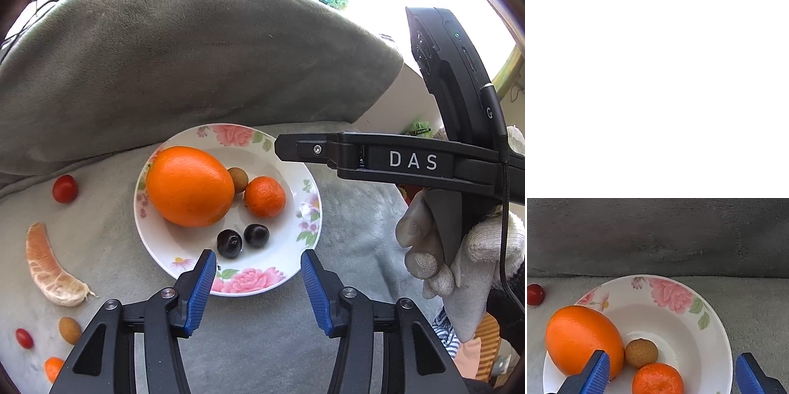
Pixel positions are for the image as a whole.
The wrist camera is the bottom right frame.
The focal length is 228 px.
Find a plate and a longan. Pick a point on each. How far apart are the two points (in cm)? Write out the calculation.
Plate: at (681, 322), depth: about 19.7 cm
Longan: at (641, 353), depth: about 18.3 cm
Difference in the image plane: about 4.1 cm
Depth difference = 19.7 - 18.3 = 1.4 cm
Straight-line distance = sqrt(difference in the image plane^2 + depth difference^2) = sqrt(4.1^2 + 1.4^2) = 4.3 cm
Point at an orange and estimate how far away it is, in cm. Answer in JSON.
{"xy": [581, 339], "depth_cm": 16.2}
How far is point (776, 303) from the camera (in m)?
0.20
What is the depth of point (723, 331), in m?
0.17
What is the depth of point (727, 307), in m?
0.21
